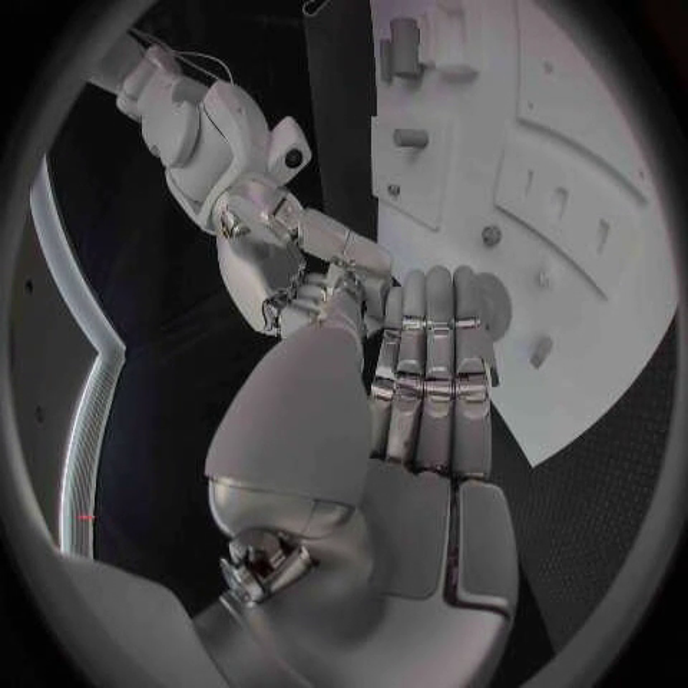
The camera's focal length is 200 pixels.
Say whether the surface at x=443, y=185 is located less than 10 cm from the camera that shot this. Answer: Nope
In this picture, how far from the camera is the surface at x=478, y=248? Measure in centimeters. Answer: Roughly 16.4 cm from the viewpoint.
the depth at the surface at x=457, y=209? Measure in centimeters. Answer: Looks like 16.9 cm.
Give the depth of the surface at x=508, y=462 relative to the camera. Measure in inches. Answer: It's roughly 7.4 in from the lens.
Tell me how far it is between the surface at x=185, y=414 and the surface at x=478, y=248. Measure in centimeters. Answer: Looks like 110.7 cm.
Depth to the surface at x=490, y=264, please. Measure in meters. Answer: Somewhere near 0.156 m.
